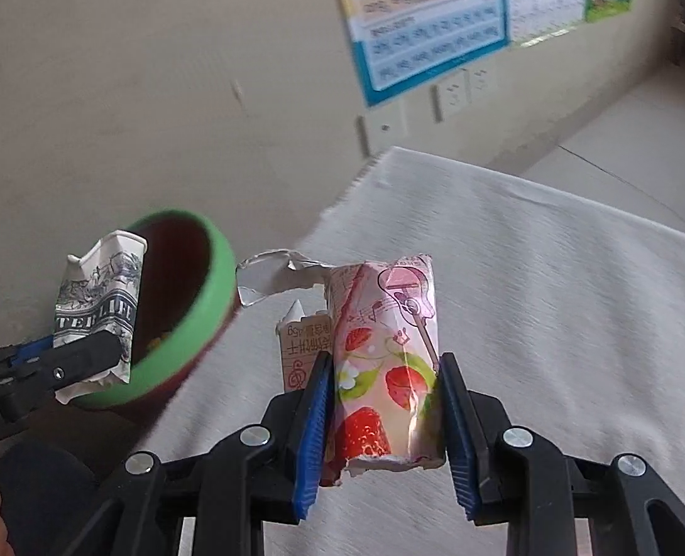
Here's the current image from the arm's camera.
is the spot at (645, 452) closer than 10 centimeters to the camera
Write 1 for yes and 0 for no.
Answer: 0
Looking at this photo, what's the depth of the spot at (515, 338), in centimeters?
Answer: The spot at (515, 338) sits about 26.0 centimeters away.
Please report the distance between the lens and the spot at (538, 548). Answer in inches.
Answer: The camera is 1.7 inches from the spot at (538, 548).
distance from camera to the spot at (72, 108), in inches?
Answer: The spot at (72, 108) sits about 14.5 inches away.
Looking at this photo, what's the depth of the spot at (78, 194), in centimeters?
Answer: Estimated at 43.8 centimeters.
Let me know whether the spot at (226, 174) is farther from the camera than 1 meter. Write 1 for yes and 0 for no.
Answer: 0
